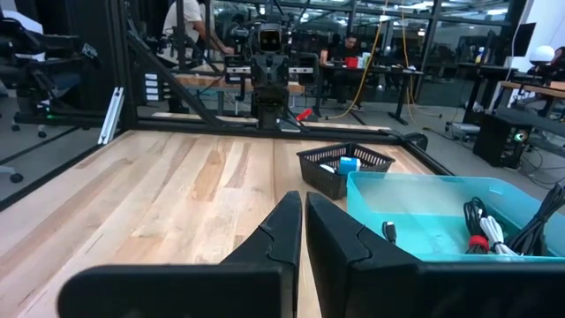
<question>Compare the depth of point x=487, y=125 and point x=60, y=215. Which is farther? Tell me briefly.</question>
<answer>I think point x=487, y=125.</answer>
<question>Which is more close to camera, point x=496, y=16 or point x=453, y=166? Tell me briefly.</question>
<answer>That would be point x=453, y=166.</answer>
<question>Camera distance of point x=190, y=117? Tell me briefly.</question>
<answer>2.6ft from the camera.</answer>
